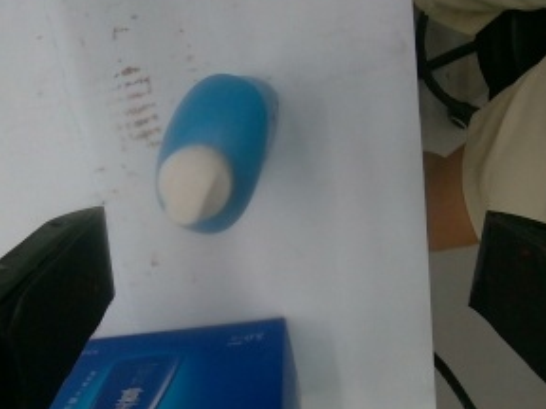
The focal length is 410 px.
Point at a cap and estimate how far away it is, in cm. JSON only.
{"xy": [194, 186], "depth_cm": 18.0}
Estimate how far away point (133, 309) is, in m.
0.42
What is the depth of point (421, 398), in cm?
42.2
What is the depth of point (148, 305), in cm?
41.7
